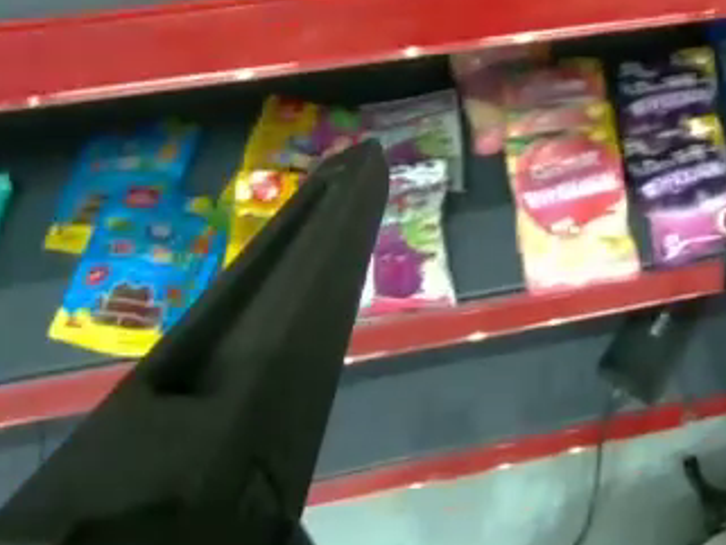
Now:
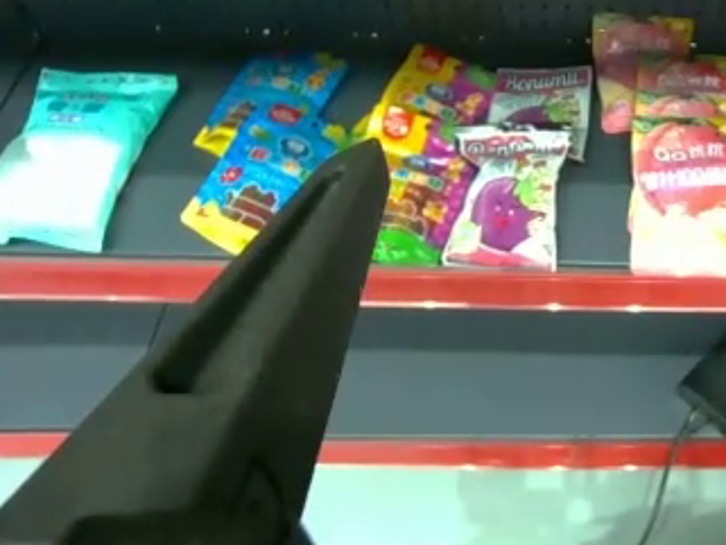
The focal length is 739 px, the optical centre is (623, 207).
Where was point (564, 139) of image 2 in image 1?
[440, 173]
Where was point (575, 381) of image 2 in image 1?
[498, 383]
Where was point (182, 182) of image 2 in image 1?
[41, 291]
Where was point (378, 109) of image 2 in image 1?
[242, 173]
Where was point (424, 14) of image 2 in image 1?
hidden
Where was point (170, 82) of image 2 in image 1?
[1, 181]
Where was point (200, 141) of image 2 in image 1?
[51, 242]
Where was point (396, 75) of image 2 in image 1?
[254, 132]
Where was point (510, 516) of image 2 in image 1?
[459, 523]
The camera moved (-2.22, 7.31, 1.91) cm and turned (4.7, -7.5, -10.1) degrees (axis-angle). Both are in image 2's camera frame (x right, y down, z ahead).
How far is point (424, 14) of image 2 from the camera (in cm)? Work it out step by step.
In image 1: hidden, so can't triangulate
Depth ~ 81.1 cm
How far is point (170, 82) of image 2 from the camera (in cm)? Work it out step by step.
In image 1: (1, 181)
Lens distortion: small
With the camera's turn undone = (1, 181) rotated by (-4.7, 7.5, 10.1) degrees = (160, 151)
Shift in y = 151 - 82 = 69 px
Pixels from centre = 151 - 207 = -56 px
Depth = (focal length * move down - pixels from centre * move ahead) / shift = (739 * 7.31 - (-56) * 1.91) / 69 = (5402.09 - (-106.96)) / 69 = 5509.05 / 69 = 79.8 cm
